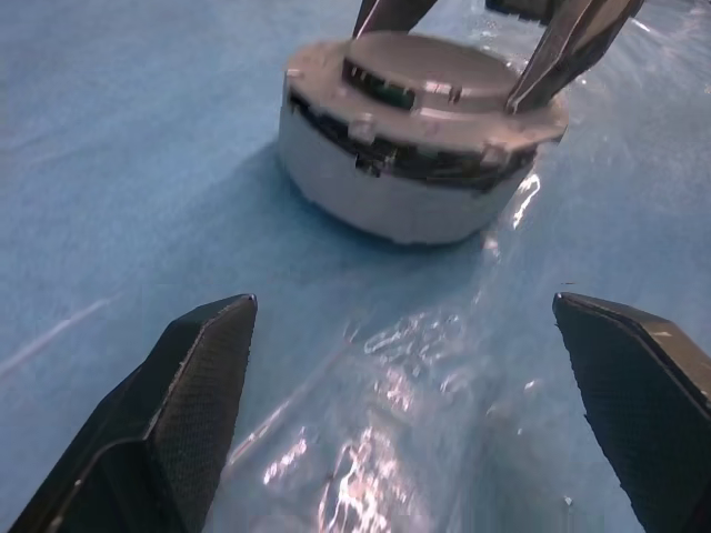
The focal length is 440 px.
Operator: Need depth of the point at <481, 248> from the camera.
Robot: Its depth is about 14.9 cm.
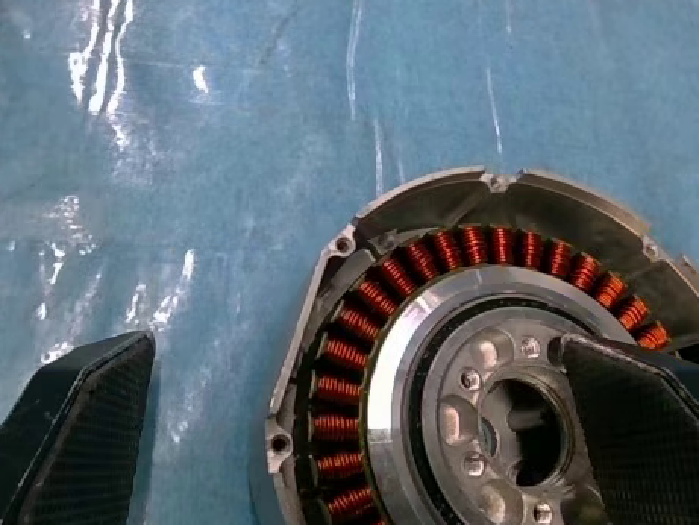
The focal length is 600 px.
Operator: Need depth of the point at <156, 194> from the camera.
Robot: Its depth is about 12.3 cm.
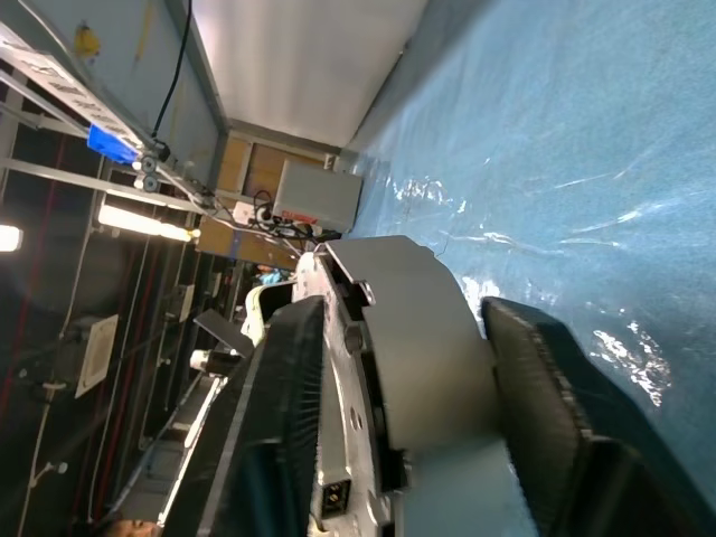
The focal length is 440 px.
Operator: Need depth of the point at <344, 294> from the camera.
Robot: Its depth is about 10.8 cm.
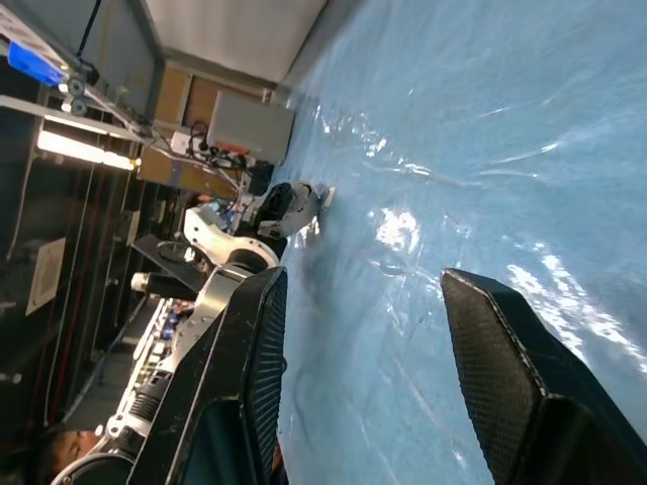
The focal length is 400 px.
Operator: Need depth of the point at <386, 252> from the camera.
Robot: Its depth is about 26.1 cm.
